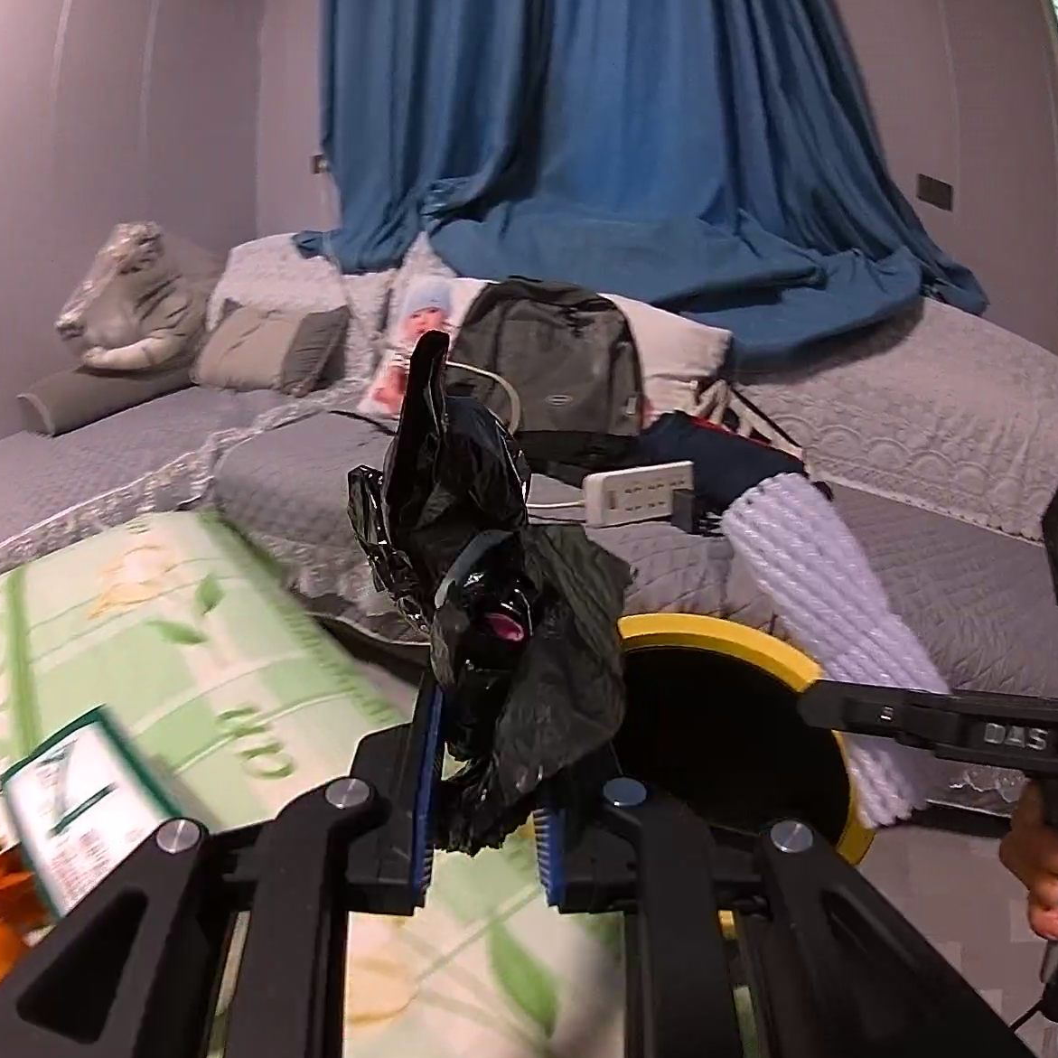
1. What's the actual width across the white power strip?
Approx. 8.1 centimetres.
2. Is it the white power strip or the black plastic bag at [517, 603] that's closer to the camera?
The black plastic bag.
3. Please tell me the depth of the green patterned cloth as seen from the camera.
Approx. 16.3 centimetres.
